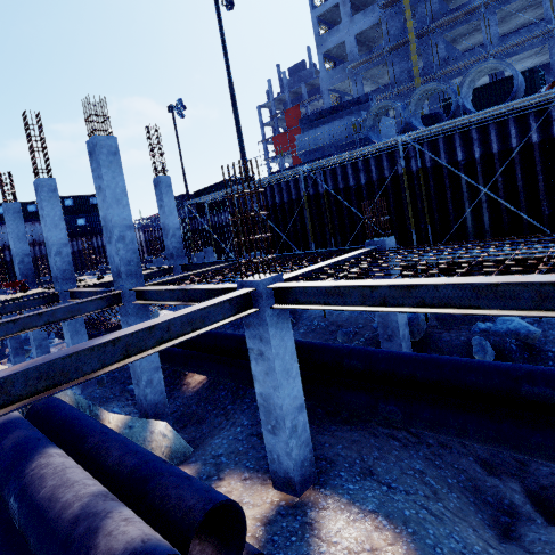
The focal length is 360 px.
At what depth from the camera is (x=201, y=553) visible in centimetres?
513

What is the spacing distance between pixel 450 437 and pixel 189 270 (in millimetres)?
12137

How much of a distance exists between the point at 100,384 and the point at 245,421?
29.2 feet

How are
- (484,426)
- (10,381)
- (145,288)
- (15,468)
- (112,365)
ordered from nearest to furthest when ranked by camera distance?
(10,381) < (112,365) < (15,468) < (484,426) < (145,288)

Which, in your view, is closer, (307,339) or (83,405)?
(83,405)

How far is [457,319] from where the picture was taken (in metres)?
11.9

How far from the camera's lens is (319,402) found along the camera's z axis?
28.6 ft

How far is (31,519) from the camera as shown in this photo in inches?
184

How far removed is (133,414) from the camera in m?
13.2

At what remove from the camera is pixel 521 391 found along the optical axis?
6.34 m

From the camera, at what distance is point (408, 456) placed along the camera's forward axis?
321 inches

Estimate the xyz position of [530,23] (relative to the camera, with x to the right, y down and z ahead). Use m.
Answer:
(23.63, -23.99, 34.21)

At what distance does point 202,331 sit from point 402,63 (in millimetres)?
38386

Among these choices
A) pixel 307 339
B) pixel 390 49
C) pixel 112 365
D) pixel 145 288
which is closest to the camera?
pixel 112 365

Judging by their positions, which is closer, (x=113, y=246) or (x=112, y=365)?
(x=112, y=365)

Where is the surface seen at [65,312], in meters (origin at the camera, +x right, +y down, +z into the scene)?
(-5.19, 0.84, 8.62)

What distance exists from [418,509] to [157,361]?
6.93 meters

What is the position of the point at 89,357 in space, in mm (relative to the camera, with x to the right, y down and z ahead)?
(-2276, 946, 4324)

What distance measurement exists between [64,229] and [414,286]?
41.5ft

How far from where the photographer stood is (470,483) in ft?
26.1

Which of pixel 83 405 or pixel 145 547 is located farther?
pixel 83 405

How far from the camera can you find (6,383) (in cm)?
368

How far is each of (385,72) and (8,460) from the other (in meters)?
45.4
